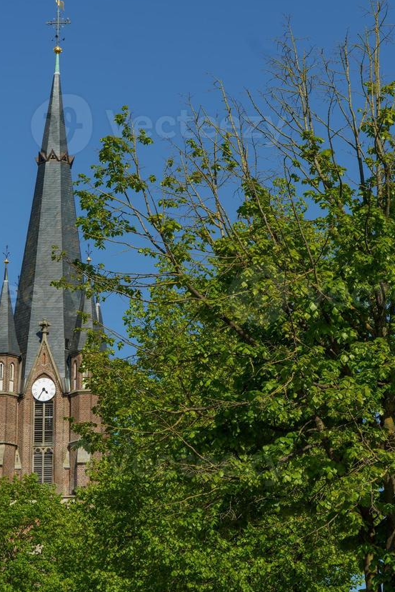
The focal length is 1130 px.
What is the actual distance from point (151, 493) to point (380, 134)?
10529 millimetres

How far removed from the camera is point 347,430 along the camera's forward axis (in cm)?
1497

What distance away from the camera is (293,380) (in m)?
15.1

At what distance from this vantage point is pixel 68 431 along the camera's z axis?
79.2m

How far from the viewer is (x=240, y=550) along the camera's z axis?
62.7 ft

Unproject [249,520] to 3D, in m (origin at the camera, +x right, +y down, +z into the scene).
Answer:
(0.78, 3.34, 16.80)

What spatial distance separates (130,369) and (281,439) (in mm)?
9837

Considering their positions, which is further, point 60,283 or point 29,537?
point 29,537

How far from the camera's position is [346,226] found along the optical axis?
15871mm

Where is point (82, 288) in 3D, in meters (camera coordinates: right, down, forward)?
(-1.73, -0.11, 16.94)

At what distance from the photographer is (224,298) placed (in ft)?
51.2

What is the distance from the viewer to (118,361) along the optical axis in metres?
25.6

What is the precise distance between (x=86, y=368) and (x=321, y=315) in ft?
40.0

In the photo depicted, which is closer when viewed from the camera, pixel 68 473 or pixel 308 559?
pixel 308 559

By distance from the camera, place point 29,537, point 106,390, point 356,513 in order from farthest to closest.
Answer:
point 29,537
point 106,390
point 356,513

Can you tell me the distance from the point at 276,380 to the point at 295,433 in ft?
2.51

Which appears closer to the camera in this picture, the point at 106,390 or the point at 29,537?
the point at 106,390

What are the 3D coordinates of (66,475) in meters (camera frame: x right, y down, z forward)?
(-9.03, 12.38, 77.83)

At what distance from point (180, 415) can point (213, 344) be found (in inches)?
47.6

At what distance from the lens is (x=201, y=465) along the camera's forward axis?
1584cm

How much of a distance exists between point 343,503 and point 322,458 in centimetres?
66

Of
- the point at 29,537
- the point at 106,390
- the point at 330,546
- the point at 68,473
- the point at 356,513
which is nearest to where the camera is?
the point at 356,513

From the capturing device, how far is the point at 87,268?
53.0ft
